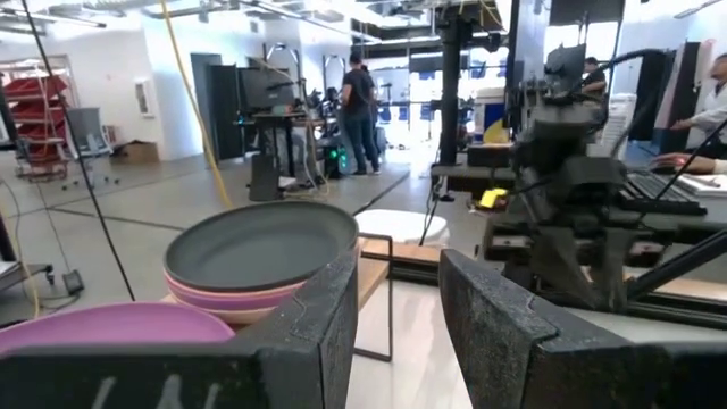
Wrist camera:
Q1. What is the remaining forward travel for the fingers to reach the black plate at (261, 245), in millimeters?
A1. 277 mm

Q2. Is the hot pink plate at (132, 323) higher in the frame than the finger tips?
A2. no

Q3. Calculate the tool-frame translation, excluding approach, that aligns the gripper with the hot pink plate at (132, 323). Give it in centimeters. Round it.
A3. left 20 cm, then down 13 cm

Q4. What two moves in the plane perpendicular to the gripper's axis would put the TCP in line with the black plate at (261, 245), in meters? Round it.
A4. left 0.13 m, then down 0.13 m

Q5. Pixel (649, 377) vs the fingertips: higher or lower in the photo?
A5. lower

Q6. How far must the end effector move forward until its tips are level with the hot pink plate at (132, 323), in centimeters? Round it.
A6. 14 cm

